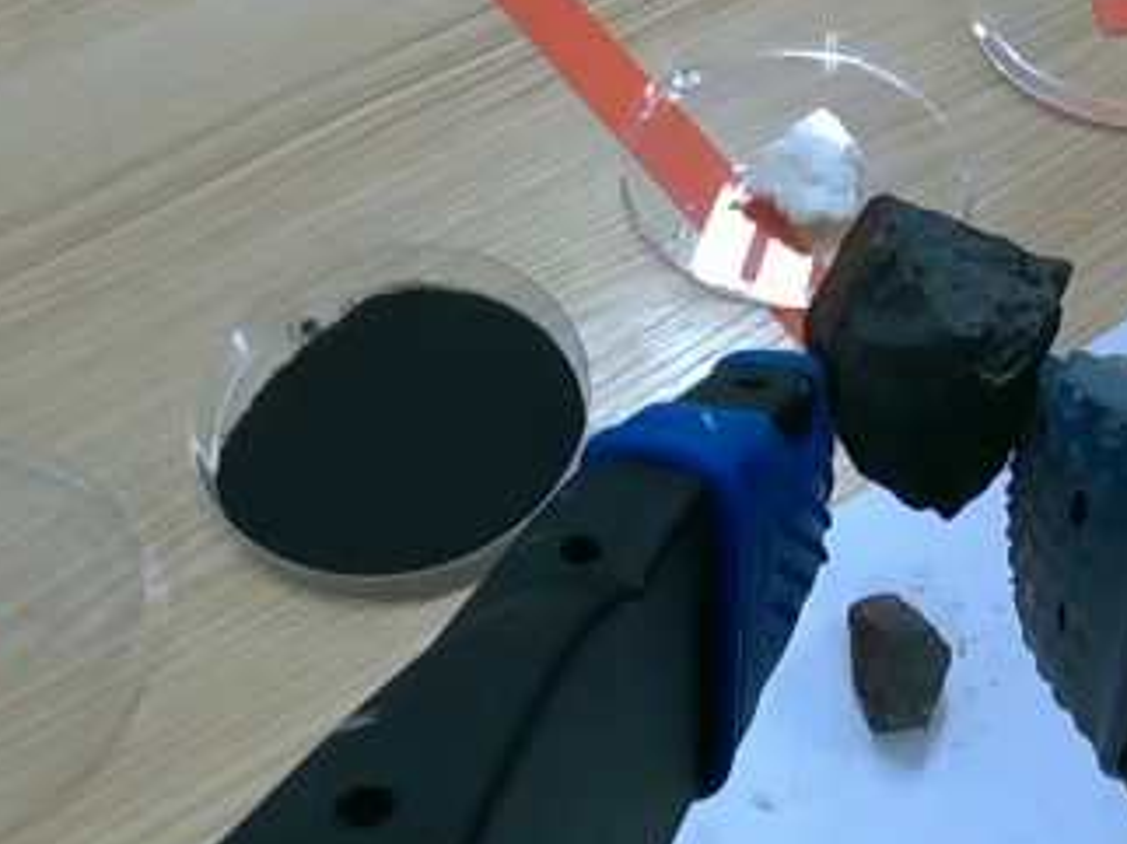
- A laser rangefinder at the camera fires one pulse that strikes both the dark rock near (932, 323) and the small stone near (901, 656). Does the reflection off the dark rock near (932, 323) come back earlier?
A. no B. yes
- B. yes
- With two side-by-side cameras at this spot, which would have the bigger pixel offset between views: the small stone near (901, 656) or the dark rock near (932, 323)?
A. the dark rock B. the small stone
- A. the dark rock
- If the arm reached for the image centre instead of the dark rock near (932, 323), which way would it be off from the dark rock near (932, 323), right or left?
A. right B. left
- B. left
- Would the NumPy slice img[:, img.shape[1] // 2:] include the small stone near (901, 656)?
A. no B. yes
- B. yes
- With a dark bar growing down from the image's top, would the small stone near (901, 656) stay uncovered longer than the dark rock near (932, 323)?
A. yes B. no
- A. yes
